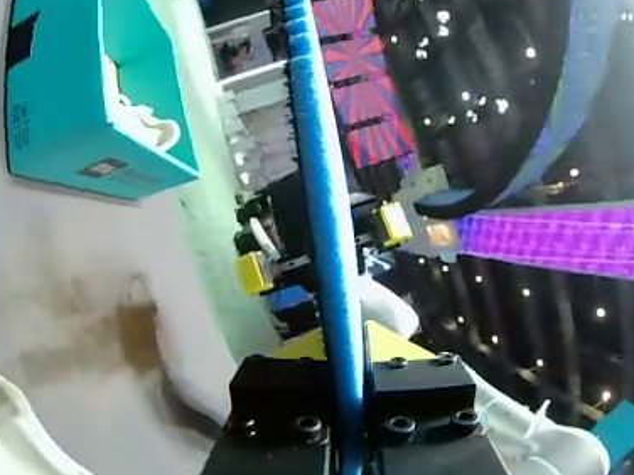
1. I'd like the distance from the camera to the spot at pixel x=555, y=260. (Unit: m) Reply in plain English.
The spot at pixel x=555, y=260 sits about 4.33 meters away.
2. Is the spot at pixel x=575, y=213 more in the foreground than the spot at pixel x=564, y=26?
no
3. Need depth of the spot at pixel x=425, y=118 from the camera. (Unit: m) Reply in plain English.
6.71 meters or so.
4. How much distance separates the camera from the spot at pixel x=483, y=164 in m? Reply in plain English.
That's 5.64 meters.
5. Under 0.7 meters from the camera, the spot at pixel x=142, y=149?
yes
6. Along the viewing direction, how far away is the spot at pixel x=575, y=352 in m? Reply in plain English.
Its depth is about 4.65 meters.
